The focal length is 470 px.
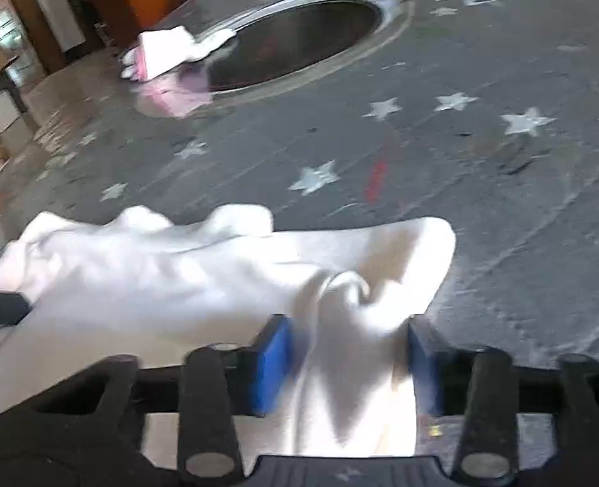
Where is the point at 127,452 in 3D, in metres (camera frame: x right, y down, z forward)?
(-0.025, 0.030, 0.059)

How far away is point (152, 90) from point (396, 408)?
1.491ft

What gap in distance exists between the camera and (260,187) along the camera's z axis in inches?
10.71

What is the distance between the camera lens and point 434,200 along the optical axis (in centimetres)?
21.8

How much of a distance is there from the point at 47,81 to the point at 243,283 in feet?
15.99

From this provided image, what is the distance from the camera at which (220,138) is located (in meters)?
0.34

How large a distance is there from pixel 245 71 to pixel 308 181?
0.22 meters

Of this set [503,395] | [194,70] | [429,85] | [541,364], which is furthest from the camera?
[194,70]

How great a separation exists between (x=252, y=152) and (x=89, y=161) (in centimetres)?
18.7

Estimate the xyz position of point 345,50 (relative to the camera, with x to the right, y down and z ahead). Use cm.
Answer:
(3.8, -16.9, 38.5)

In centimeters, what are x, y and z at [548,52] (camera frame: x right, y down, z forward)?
(17.6, -13.5, 28.0)

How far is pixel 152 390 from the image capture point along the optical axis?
83 millimetres

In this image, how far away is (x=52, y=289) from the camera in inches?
9.36

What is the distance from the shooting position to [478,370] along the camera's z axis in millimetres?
81

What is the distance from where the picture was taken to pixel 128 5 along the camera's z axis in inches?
115.64

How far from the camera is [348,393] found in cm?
12.5

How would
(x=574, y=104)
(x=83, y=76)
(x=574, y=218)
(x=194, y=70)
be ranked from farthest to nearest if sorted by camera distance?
(x=83, y=76)
(x=194, y=70)
(x=574, y=104)
(x=574, y=218)

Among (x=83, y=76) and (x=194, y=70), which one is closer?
(x=194, y=70)

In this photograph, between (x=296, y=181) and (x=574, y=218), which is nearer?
(x=574, y=218)

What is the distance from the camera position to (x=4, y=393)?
173 millimetres

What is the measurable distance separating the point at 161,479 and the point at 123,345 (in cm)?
13.0

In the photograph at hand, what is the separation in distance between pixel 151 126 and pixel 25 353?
0.869 feet

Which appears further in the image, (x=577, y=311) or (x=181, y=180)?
(x=181, y=180)
